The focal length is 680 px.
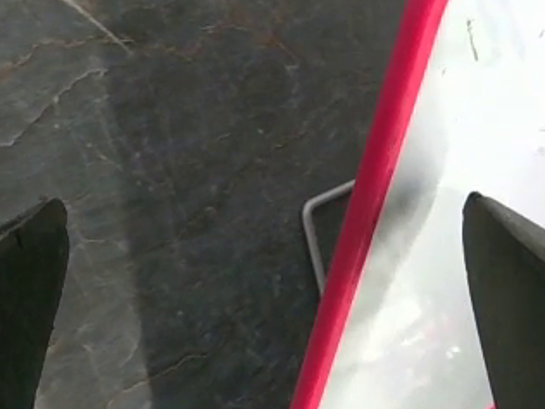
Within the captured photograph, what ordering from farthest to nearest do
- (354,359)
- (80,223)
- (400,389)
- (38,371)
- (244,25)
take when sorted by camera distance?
1. (244,25)
2. (80,223)
3. (400,389)
4. (354,359)
5. (38,371)

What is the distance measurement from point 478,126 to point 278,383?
205mm

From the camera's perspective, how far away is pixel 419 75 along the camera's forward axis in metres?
0.12

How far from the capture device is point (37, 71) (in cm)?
24.7

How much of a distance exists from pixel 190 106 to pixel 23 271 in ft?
0.59

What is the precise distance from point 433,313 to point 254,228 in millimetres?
123

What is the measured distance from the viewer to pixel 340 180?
363mm

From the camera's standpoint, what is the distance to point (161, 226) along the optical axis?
0.28 metres

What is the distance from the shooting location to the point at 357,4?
1.225ft

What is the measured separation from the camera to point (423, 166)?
14.8cm

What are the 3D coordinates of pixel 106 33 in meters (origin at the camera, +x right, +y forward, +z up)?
(-0.067, 0.266, 0.069)

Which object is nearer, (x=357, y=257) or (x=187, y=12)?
(x=357, y=257)

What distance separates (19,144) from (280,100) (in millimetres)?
134

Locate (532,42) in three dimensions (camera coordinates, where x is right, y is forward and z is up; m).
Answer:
(0.061, 0.156, 0.038)

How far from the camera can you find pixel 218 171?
0.31 metres

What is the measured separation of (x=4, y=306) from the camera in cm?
11.4

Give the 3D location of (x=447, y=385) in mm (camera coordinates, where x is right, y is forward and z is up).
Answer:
(72, 286, -73)

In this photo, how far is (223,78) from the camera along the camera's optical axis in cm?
30.7

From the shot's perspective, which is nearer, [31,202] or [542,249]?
[542,249]

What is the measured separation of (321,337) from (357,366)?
2.8cm

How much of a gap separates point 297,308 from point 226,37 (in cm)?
13.6

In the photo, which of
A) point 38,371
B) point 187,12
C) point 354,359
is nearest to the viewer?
point 38,371

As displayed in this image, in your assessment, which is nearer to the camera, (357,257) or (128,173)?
(357,257)
